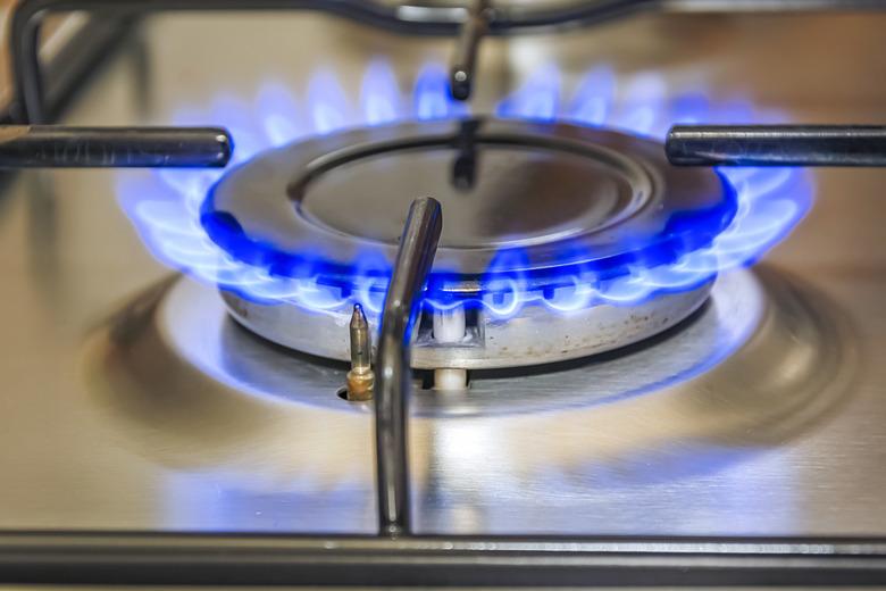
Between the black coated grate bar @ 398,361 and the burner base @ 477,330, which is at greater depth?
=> The burner base
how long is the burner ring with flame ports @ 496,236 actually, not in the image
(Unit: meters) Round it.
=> 0.07 m
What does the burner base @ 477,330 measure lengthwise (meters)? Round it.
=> 0.06 m
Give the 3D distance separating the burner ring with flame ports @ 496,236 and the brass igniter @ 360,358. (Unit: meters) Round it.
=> 0.03 m
